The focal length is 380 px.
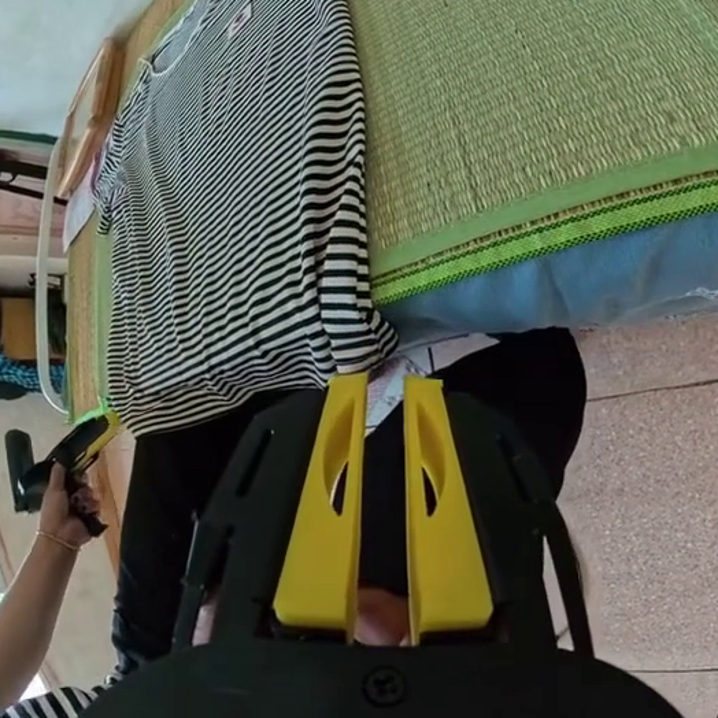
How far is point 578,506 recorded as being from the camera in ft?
2.245

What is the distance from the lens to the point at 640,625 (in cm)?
56.4

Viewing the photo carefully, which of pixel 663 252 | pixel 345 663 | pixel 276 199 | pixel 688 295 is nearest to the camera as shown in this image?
pixel 345 663

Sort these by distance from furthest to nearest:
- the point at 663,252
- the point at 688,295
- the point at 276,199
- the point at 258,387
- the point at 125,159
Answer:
the point at 125,159, the point at 258,387, the point at 276,199, the point at 688,295, the point at 663,252

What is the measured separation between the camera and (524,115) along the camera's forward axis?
194mm

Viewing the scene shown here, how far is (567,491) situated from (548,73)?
2.508 feet

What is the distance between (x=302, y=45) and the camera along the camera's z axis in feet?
1.083

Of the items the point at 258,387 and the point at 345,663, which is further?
the point at 258,387

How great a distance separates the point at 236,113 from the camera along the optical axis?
1.324 feet

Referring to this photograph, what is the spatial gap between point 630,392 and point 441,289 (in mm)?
619

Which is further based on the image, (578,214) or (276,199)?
(276,199)

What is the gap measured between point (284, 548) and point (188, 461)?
1.575 feet

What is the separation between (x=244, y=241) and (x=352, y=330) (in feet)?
0.579

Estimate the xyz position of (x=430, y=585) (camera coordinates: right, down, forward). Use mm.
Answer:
(13, 40, 60)

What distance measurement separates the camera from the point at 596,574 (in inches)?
25.39

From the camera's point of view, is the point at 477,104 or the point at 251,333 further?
the point at 251,333

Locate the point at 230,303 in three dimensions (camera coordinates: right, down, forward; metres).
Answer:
(-0.131, -0.058, 0.382)

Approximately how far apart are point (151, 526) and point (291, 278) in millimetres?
388

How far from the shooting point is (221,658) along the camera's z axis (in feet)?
0.146

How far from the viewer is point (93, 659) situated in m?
2.264

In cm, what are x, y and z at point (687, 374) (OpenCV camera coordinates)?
(61.0, 1.8, 55.3)

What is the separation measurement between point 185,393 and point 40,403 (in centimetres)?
326.0

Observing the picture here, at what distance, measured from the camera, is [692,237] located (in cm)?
15.0
